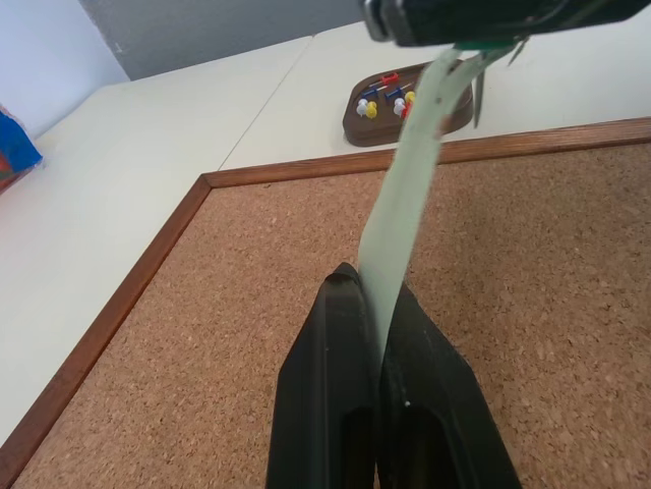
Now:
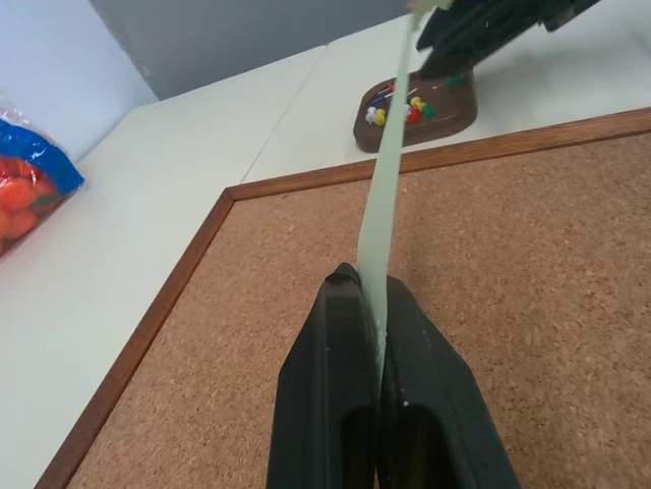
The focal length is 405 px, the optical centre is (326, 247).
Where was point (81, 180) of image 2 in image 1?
[39, 158]
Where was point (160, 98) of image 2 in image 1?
[131, 77]
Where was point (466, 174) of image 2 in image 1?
[466, 173]
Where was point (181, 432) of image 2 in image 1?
[140, 446]
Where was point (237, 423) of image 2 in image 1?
[208, 437]
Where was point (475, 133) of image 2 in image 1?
[474, 132]
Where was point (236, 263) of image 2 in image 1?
[211, 255]
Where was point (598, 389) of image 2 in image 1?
[621, 412]
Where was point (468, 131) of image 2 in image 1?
[467, 129]
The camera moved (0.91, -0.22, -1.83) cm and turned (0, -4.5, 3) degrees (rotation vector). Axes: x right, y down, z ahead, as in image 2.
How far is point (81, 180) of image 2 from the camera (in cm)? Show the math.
Same point in image 1: (39, 158)
Lens distortion: small
With the camera's turn undone = (39, 158) rotated by (0, 4.5, -3) degrees = (80, 176)
Shift in y = 176 - 180 = -4 px, too small to triangulate
Depth: about 54.9 cm
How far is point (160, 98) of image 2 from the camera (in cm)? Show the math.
Same point in image 1: (131, 77)
Lens distortion: small
With the camera's turn undone = (131, 77) rotated by (0, 4.5, -3) degrees = (161, 92)
Shift in y = 92 - 98 = -6 px, too small to triangulate
Depth: about 85.8 cm
